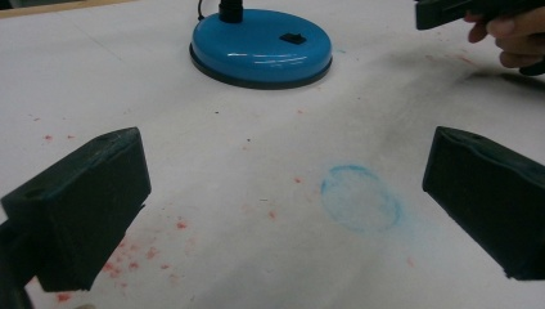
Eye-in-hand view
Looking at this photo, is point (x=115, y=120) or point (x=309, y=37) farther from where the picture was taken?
Point (x=309, y=37).
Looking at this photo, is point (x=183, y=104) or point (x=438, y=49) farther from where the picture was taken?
Point (x=438, y=49).
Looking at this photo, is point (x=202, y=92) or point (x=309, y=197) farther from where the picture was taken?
Point (x=202, y=92).
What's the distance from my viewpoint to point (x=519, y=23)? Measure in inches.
11.0 inches.
